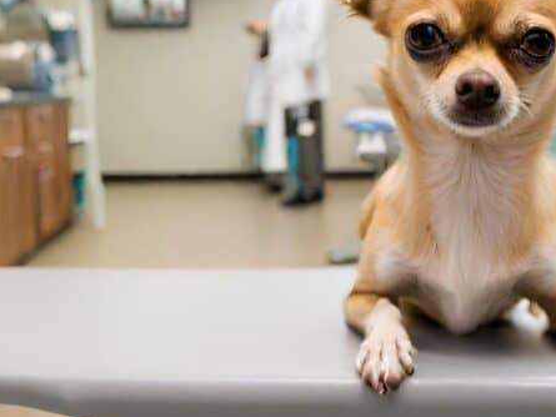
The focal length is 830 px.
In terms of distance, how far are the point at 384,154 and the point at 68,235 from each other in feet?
5.71

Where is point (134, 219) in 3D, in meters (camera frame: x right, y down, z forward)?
(-0.56, 0.04, 3.22)

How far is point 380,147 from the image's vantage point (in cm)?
316

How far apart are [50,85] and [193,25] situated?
4.16 feet

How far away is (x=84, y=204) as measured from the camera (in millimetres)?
4141

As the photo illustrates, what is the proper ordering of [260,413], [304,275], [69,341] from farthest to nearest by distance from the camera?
[304,275]
[69,341]
[260,413]

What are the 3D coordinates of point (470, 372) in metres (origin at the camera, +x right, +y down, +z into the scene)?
(0.14, 0.12, 0.63)

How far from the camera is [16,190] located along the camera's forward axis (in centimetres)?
368

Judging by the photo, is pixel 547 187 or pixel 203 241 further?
pixel 203 241

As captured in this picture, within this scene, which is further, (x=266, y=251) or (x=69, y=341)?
(x=266, y=251)

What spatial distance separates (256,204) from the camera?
4806 mm

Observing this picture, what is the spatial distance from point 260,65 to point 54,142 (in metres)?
1.15

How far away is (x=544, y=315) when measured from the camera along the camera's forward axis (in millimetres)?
786

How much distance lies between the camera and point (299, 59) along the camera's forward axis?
432 cm

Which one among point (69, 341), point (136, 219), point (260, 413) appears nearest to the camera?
point (260, 413)

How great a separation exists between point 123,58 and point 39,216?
3.59ft

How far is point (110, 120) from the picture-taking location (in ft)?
10.8

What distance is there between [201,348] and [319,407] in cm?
13

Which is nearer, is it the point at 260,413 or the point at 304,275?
the point at 260,413

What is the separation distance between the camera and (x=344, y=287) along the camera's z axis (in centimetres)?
94

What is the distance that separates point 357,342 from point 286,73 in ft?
12.8

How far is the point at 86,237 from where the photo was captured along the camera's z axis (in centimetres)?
378

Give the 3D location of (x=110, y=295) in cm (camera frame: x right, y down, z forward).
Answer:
(-18, 9, 89)
